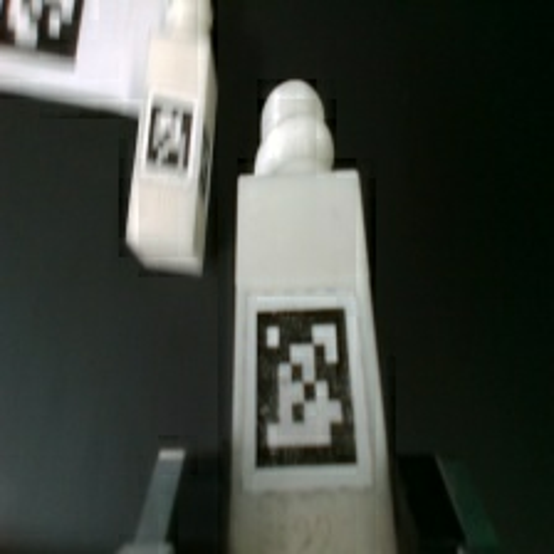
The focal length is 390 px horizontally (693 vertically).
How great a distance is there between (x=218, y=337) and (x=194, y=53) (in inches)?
3.21

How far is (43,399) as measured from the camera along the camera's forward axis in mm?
197

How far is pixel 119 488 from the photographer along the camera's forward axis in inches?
7.58

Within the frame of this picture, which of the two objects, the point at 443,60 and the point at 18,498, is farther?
the point at 443,60

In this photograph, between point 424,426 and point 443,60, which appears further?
point 443,60

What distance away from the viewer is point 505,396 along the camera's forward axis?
0.208 m

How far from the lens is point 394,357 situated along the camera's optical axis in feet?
0.682

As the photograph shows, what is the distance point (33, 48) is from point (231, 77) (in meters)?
0.111

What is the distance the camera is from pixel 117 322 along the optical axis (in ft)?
0.666

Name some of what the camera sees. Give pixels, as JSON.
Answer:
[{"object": "leg", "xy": [302, 322]}]

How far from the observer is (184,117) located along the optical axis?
0.189m

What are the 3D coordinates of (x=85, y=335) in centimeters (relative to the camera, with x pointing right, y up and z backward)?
(-10.1, -1.8, -20.2)

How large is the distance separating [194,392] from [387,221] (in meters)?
0.116

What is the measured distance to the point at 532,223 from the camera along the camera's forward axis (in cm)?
22.1

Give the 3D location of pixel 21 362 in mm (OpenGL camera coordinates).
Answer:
(-132, -26, -199)

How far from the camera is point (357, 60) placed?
0.753 ft

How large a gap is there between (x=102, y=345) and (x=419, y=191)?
17.7cm
